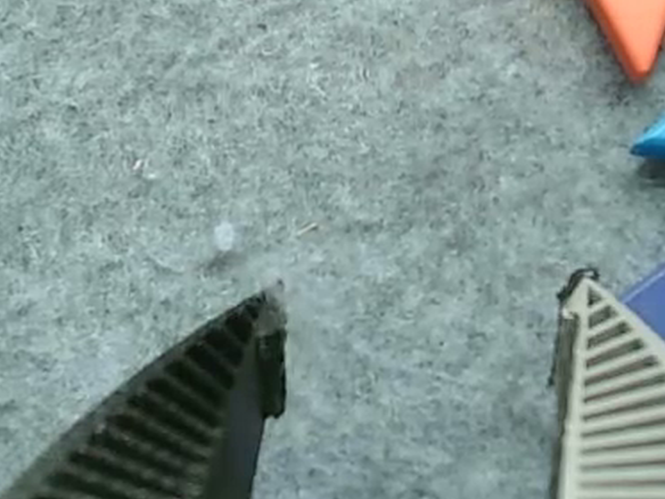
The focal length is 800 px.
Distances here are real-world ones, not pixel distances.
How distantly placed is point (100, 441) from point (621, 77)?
0.106 meters

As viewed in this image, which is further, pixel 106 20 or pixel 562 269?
pixel 106 20

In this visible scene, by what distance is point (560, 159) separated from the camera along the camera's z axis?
0.471 ft

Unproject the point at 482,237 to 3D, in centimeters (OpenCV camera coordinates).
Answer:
(2.7, -0.2, 14.6)

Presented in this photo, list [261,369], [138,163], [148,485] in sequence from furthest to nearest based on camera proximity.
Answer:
[138,163] > [261,369] > [148,485]

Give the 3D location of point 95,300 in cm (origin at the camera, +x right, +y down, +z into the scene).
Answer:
(-4.8, 1.0, 16.4)

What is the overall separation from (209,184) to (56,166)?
0.117 feet

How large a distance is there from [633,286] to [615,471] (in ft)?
0.170

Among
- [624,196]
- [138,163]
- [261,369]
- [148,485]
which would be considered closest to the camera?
[148,485]

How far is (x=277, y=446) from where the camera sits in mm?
152

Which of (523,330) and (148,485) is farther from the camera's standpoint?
(523,330)

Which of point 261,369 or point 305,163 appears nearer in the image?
point 261,369

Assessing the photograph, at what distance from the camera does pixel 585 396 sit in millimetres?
99

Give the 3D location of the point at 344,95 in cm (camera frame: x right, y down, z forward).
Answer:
(0.2, -3.0, 15.5)

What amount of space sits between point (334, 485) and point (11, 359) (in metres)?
0.072

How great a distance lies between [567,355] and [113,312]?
0.092m

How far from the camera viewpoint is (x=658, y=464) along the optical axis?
3.44 inches

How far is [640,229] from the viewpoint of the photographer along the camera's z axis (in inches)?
5.48

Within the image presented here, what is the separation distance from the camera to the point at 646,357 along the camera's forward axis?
0.338 feet

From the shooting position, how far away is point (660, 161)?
13.9 cm

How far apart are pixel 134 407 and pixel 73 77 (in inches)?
3.76

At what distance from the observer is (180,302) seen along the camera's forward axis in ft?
0.523

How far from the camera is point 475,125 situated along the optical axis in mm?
148
